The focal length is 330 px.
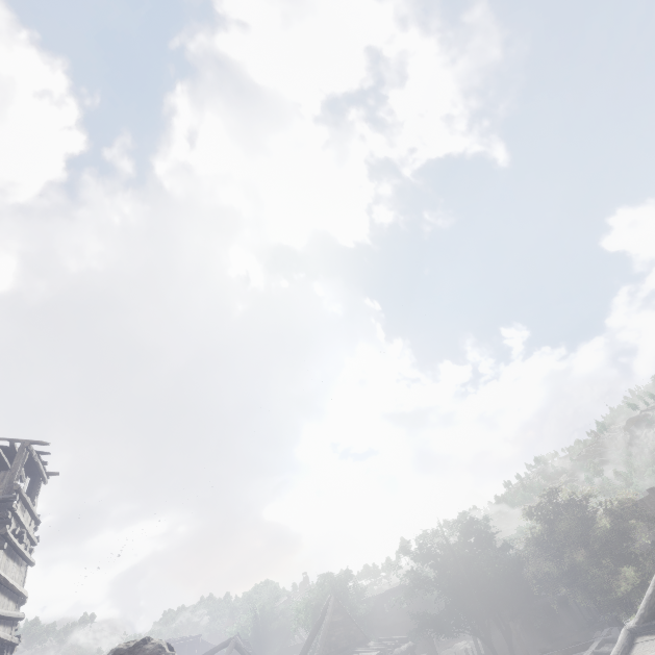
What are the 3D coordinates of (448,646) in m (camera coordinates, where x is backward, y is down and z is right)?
(-66.51, 63.95, 24.33)

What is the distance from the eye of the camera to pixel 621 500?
22.4 m

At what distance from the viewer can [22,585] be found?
12073mm

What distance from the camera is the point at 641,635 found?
8.78 m

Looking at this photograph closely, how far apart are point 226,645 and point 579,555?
88.3 ft

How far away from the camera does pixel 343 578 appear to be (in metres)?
35.6

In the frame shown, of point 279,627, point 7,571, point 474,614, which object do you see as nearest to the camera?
point 7,571

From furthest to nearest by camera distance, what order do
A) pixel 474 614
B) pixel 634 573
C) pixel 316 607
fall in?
pixel 316 607 > pixel 474 614 > pixel 634 573

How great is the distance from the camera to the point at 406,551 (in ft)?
103

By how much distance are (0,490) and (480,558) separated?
112 ft

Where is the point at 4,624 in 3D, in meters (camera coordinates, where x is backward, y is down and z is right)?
(-10.77, 9.60, -10.43)

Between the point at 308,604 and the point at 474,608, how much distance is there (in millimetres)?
16923

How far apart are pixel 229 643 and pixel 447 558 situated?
63.6 ft

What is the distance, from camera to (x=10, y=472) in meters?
11.9

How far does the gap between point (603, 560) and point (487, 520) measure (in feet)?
33.6

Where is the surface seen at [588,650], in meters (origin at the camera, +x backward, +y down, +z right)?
(-16.39, 15.98, 12.96)

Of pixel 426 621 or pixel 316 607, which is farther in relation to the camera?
pixel 316 607

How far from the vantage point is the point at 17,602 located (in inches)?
458

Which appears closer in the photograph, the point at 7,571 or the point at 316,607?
the point at 7,571

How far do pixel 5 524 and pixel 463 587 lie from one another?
107ft

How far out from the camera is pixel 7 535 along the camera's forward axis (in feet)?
35.2

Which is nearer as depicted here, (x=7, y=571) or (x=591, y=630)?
(x=7, y=571)

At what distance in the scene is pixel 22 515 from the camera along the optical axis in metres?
11.8
